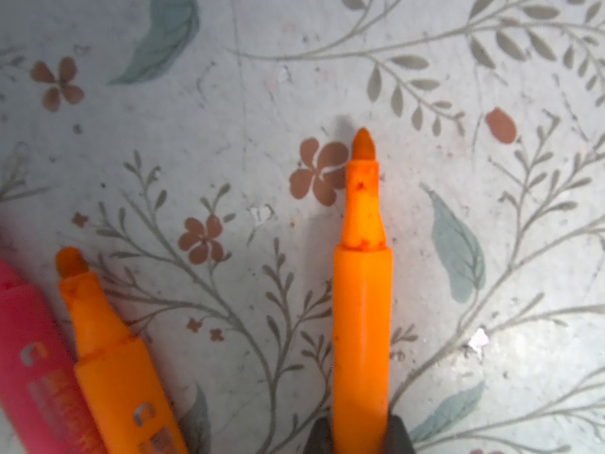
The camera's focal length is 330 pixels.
(1) Please tell me the depth of pixel (248, 73) as seen from the camera. Answer in cm.
Solution: 8.8 centimeters or so.
(2) Taking depth into account, what's the distance between pixel (426, 324) and pixel (505, 159)? Answer in cm.
Solution: Best guess: 4.6 centimeters.
(3) How far from the camera would you say pixel (178, 410) is? Answer in cm.
Solution: The camera is 10.0 centimeters from pixel (178, 410).
(4) Compute the depth of pixel (426, 324) in camera coordinates. Answer in cm.
Solution: Its depth is about 8.7 centimeters.
(5) How far from the camera would you say pixel (339, 311) is? Answer in cm.
Solution: Somewhere near 7.7 centimeters.
(6) What's the 3D distance pixel (339, 311) to pixel (464, 390)? Answer in cm.
Solution: About 4.7 centimeters.
